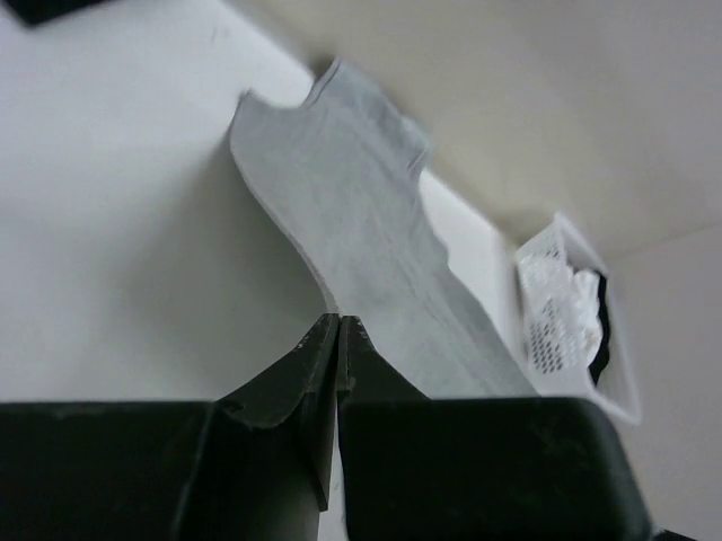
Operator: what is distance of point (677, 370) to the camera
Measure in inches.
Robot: 30.8in.
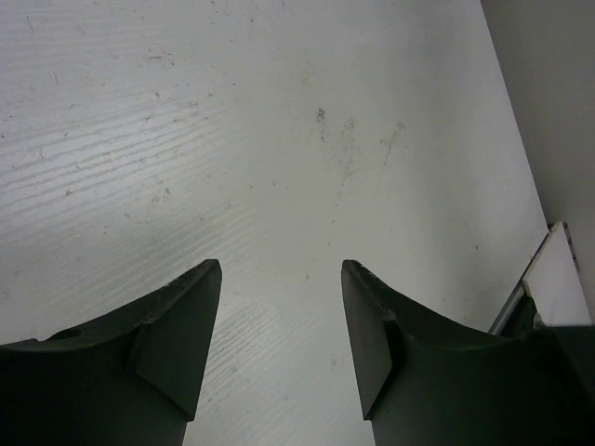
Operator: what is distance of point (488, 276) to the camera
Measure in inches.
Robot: 15.8in.
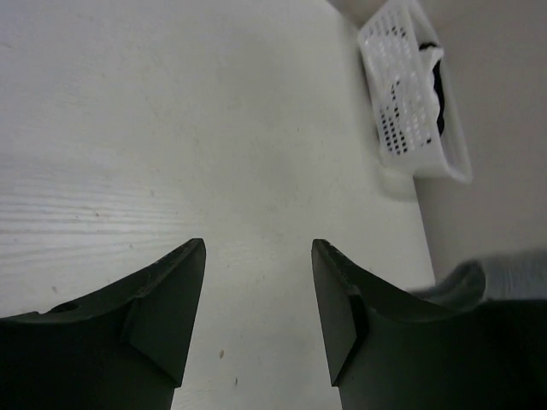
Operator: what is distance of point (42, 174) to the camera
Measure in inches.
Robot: 7.6in.
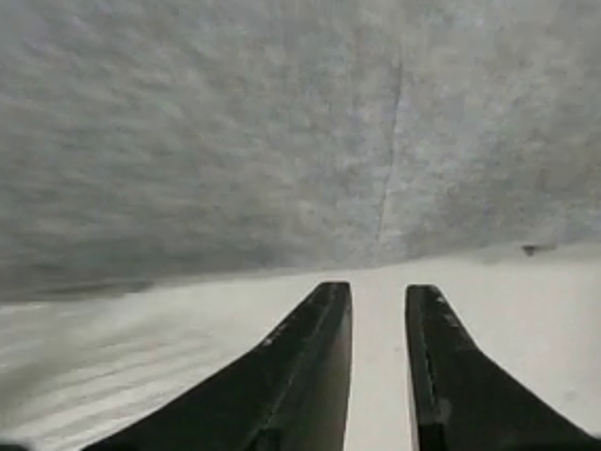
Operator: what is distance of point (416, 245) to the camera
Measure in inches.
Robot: 7.5in.
